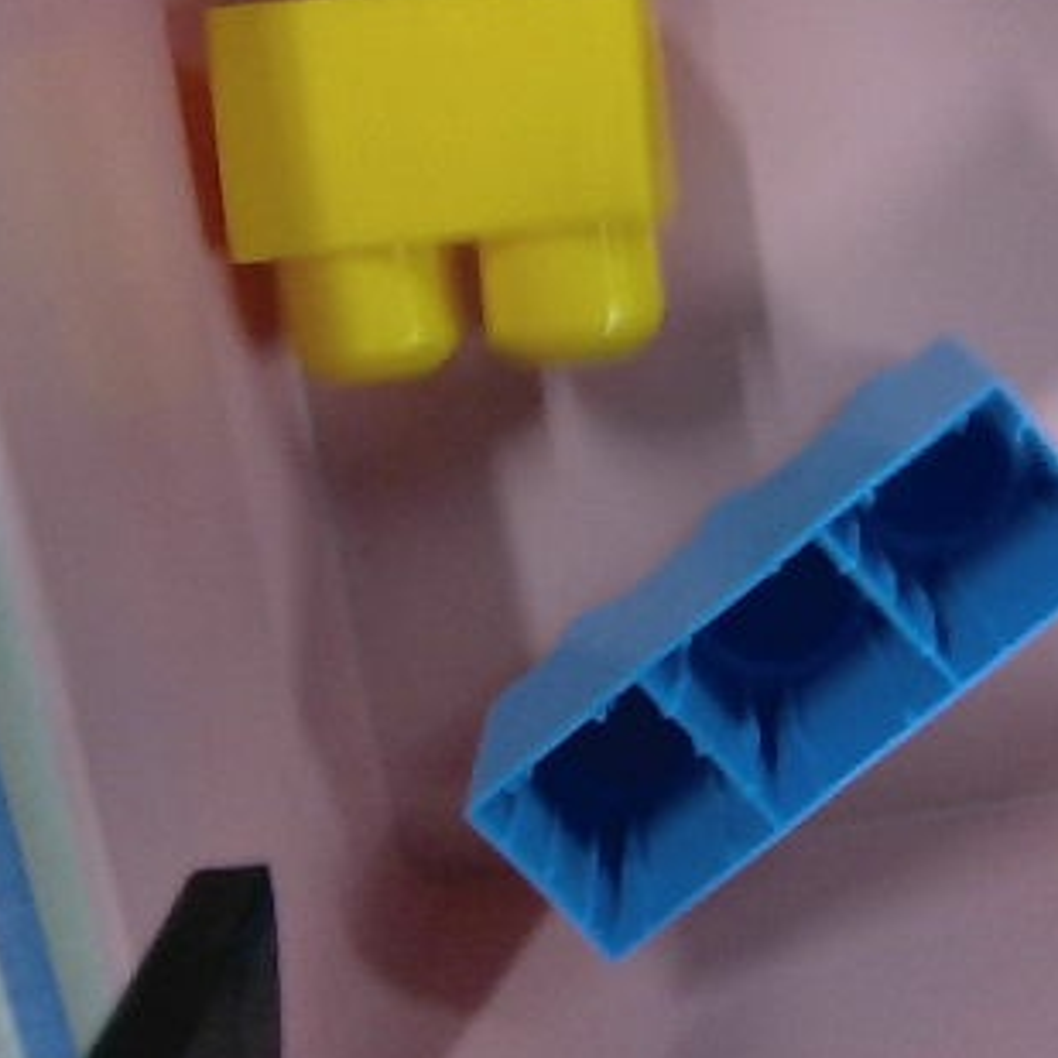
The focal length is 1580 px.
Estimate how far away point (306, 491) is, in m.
0.28
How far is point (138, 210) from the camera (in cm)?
22.4
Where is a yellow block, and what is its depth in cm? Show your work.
Position in the image: (405, 124)
Endpoints: (222, 199), (669, 157)
Size in the image = √((669 - 222)² + (199 - 157)²) = 449 px
Actual size ≈ 7.1 cm
Depth = focal length · actual size / size in the image = 1580 · 7.1 / 449 = 25.0 cm
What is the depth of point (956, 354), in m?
0.27
